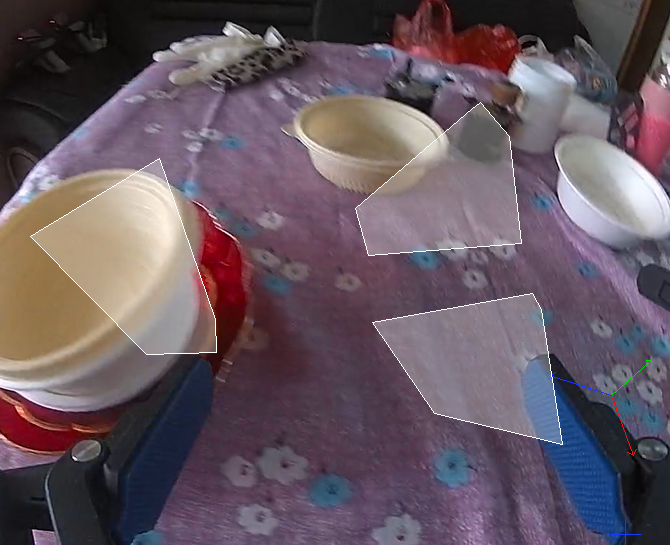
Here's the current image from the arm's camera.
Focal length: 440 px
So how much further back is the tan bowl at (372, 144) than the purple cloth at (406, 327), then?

0.151 m

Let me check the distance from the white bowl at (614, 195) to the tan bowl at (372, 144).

0.289 m

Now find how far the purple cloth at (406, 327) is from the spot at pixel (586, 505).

0.228 m

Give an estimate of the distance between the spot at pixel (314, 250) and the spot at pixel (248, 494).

0.193 m

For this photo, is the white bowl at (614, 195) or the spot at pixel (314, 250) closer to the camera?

The spot at pixel (314, 250)

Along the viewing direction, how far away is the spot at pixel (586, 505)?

0.070 m

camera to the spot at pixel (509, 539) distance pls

0.197 m

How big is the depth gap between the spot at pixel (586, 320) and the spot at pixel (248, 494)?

0.110 m

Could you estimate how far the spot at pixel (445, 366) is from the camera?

0.278 m

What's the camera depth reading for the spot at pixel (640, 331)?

0.314 m

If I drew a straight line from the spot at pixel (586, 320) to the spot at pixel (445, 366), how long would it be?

0.145 m

